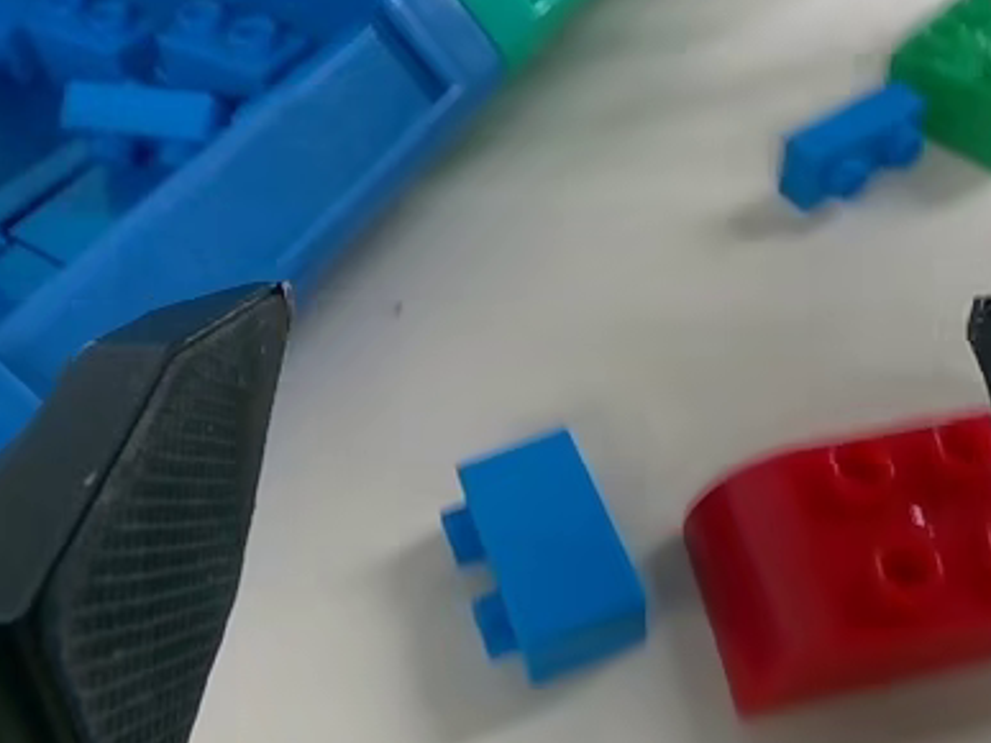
Input: To move the red block at (882, 554) farther from the middle of the picture, which way would it have to go, right or left?
Output: right
Input: Which direction of camera yaw, right or left, would take the red block at (882, 554) farther from the middle of the image?
Output: left
